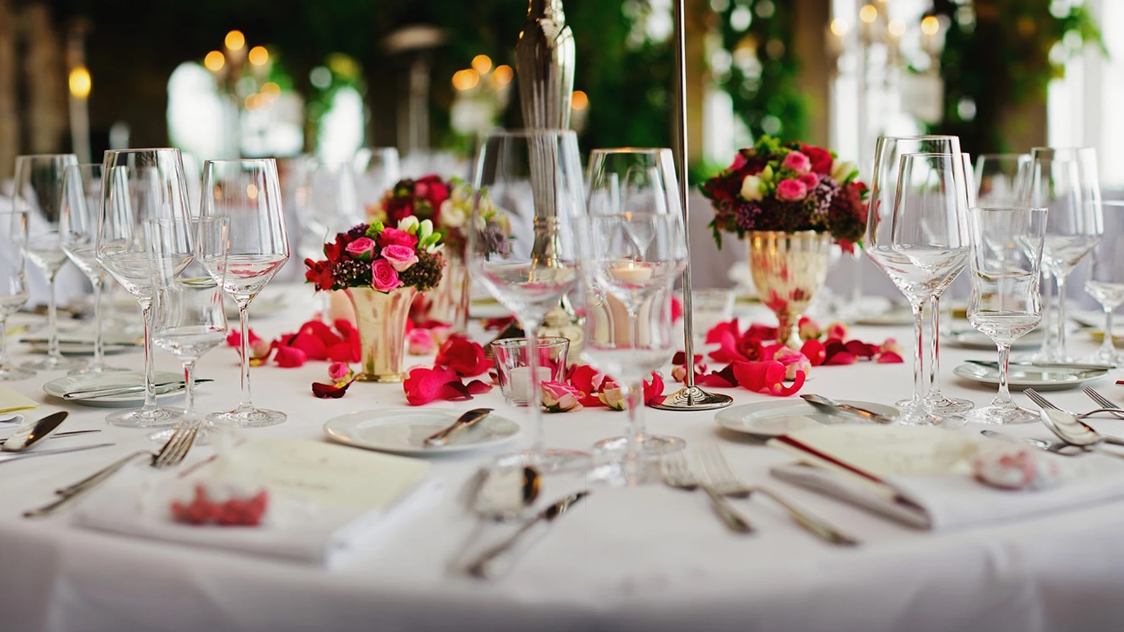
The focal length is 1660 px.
In camera coordinates, the knife near [520, 540] has a depth of 41.8 inches.
The estimated depth of the flower arrangement near [788, 193] from the camera is 69.1 inches.
The white plate near [416, 431] has a depth from the camera of 51.8 inches.
The dinner fork near [105, 473] lies at roughly 47.4 inches from the camera.
A straight line from the dinner fork near [105, 473] to the white plate near [416, 431] would be 9.6 inches long.
